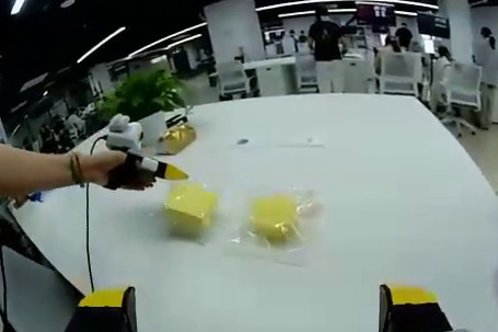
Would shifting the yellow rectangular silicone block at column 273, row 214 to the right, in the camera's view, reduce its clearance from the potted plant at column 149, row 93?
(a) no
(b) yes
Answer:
a
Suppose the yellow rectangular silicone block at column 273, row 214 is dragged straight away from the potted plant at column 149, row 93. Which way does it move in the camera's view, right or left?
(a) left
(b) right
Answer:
b
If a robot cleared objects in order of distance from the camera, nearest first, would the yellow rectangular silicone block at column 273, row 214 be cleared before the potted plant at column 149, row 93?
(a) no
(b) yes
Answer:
b
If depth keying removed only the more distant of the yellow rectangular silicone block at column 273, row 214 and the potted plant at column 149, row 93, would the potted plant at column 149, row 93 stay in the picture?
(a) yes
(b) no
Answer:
b
